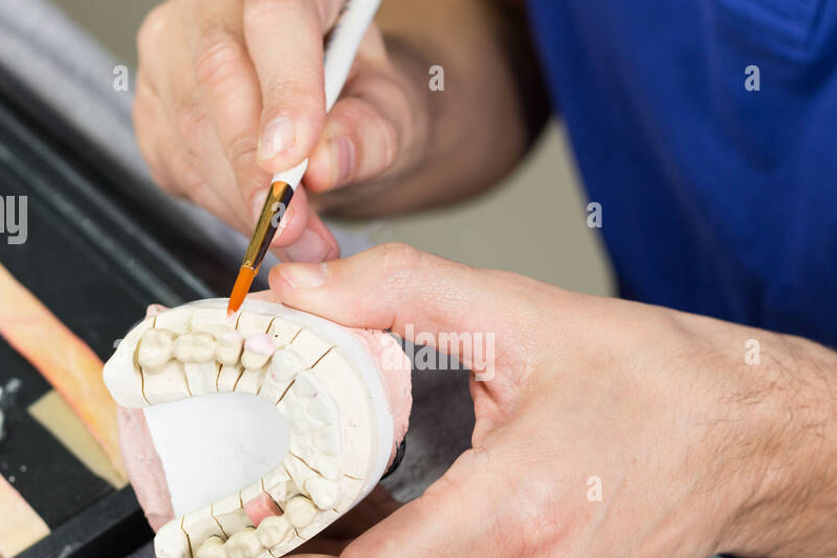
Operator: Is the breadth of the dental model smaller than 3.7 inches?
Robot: Yes
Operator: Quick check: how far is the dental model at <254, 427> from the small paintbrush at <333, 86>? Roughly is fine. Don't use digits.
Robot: Five inches
